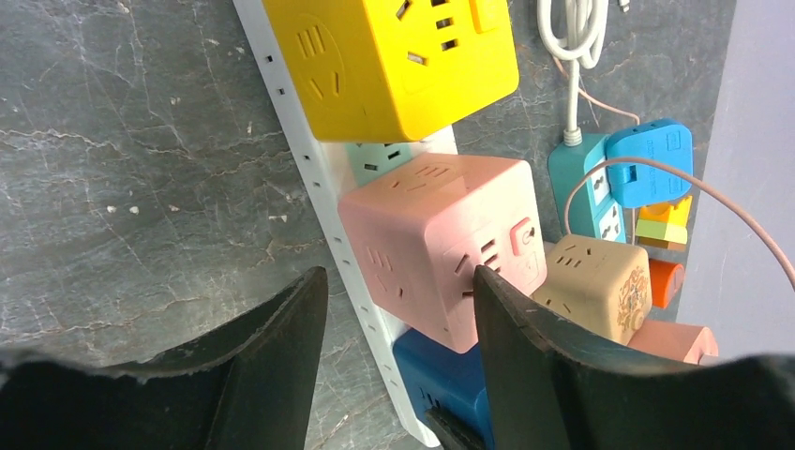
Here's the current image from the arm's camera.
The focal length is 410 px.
Forward gap along the gripper's pointing direction between gripper tips and the white power strip seen at (322,158)?
=> Ignoring sideways offset, the white power strip seen at (322,158) is ahead of the fingertips along the gripper's axis by 1.9 inches.
How far off are the gripper fingertips from the pink cube seen at (440,219)?
=> Measured at the fingertips, my distance to the pink cube seen at (440,219) is 1.1 inches.
What's the approach-axis offset to the yellow cube seen at (401,65) from the fingertips?
=> Ignoring sideways offset, the yellow cube seen at (401,65) is ahead of the fingertips along the gripper's axis by 1.1 inches.
Pick whichever of the blue adapter seen at (658,141) and the beige cube seen at (594,290) is closer to the fingertips.
=> The hand is nearer to either the blue adapter seen at (658,141) or the beige cube seen at (594,290), and that one is the beige cube.
right of the claw: the white power strip seen at (322,158)?
=> no
